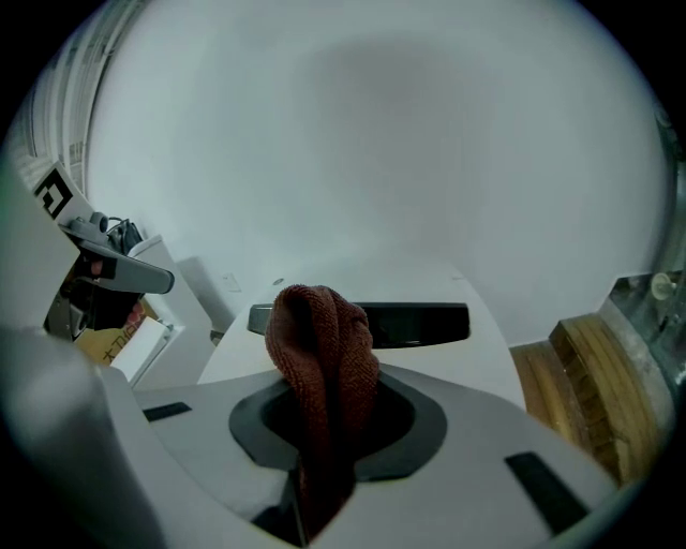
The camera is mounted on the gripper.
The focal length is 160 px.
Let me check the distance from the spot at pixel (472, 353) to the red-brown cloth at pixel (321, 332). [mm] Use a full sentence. From the spot at pixel (472, 353) to the red-brown cloth at pixel (321, 332) it is 163 mm.
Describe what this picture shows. A fisheye view shows a folded reddish-brown cloth at the gripper in front of a smooth white surface and a pale wall, with a grey device and a cardboard box on the left and brown wooden pieces on the right.
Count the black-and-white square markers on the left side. There is one black-and-white square marker.
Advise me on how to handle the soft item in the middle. Pinch it firmly by a thick fold and lift it slowly so that it doesn't slip or snag.
